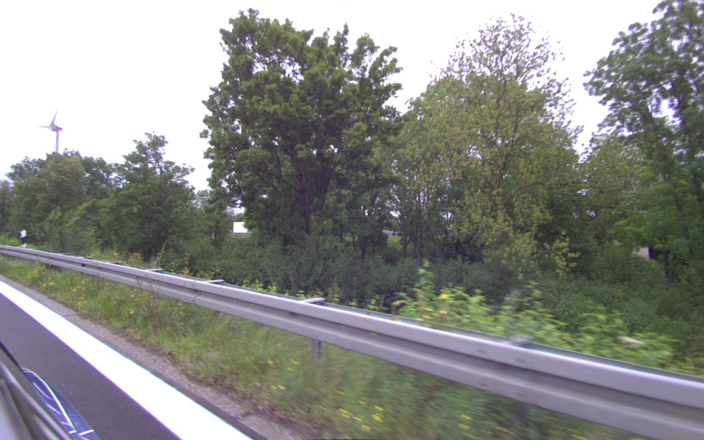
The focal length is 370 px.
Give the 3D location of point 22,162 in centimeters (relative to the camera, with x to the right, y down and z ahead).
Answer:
(-3759, -631, 4250)

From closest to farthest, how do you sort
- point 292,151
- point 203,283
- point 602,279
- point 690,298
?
point 292,151 → point 690,298 → point 602,279 → point 203,283

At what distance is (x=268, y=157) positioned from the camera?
9973 mm

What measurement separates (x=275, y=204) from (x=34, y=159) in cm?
4726

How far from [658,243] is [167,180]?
1458 inches

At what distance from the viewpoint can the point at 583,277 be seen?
31.9 m

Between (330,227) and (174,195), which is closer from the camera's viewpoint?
(330,227)

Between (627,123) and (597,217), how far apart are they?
67.3 ft

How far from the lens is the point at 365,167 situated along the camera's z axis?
10216 millimetres

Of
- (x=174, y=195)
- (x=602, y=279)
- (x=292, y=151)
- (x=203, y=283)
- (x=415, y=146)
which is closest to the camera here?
(x=292, y=151)

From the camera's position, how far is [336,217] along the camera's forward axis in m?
12.6

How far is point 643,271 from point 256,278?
112 ft

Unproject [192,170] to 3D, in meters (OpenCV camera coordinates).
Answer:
(-13.47, -4.10, 31.93)

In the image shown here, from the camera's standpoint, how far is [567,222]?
108ft

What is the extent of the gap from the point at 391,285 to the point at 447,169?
10510mm

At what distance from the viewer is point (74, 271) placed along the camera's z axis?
31.7ft

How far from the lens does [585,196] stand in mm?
33818

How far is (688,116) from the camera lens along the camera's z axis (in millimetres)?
17828

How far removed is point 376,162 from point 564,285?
65.3 ft

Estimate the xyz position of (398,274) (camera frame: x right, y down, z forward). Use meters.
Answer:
(4.39, 4.55, 31.03)

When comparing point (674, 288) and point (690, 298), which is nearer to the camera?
point (674, 288)

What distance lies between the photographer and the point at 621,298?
23918mm

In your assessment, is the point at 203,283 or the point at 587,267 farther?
the point at 203,283
